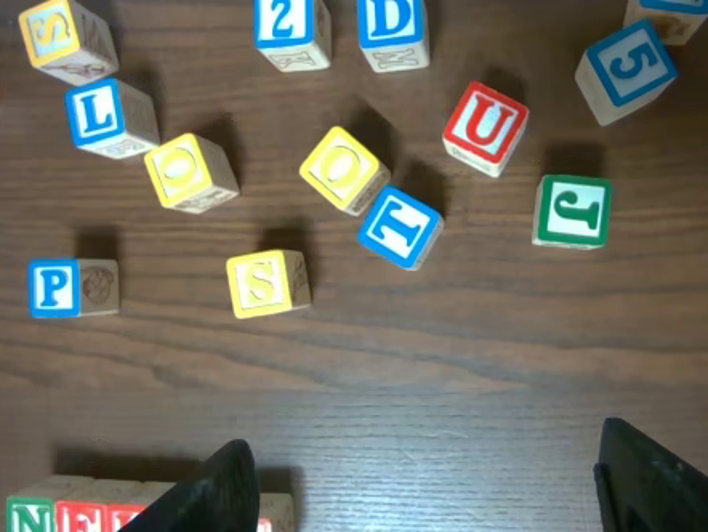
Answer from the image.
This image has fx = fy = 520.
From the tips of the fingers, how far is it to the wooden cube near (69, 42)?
Around 29.4 centimeters.
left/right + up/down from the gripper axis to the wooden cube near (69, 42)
17.8 centimeters to the left and 7.5 centimeters up.
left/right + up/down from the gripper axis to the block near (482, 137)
3.1 centimeters to the right and 3.5 centimeters up.
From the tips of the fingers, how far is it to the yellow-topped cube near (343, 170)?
Around 17.8 centimeters.
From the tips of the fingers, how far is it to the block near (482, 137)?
Around 17.7 centimeters.
